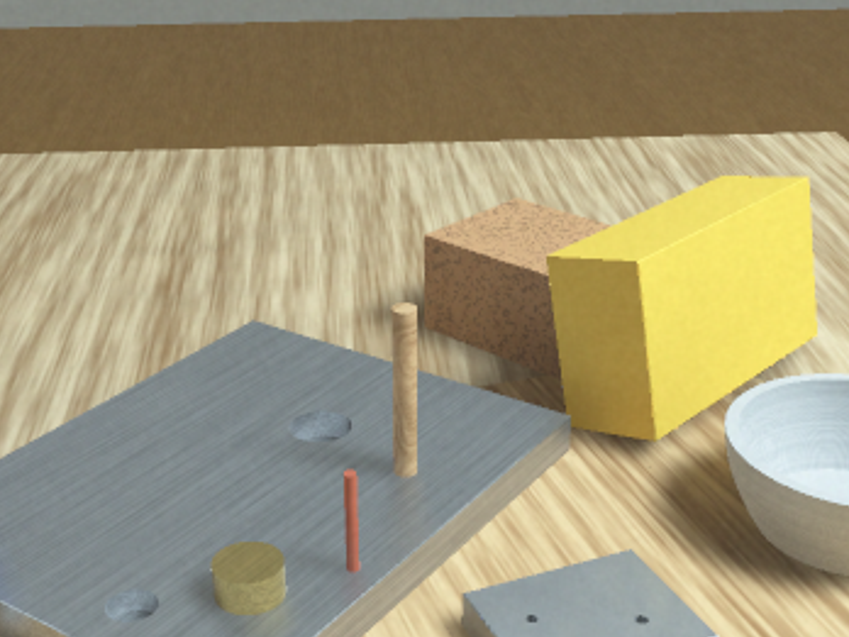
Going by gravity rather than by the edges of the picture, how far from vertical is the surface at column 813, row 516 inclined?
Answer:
~14 degrees.
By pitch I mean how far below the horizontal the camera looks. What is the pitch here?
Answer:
~25 degrees.
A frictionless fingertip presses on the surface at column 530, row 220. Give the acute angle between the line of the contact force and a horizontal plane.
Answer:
~90 degrees.
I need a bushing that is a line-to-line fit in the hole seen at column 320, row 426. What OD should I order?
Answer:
~0.026 m.
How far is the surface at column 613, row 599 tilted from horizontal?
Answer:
~0 degrees.
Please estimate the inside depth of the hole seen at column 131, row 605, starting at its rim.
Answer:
~0.009 m.
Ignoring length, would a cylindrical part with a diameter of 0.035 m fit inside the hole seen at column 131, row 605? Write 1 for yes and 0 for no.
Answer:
0
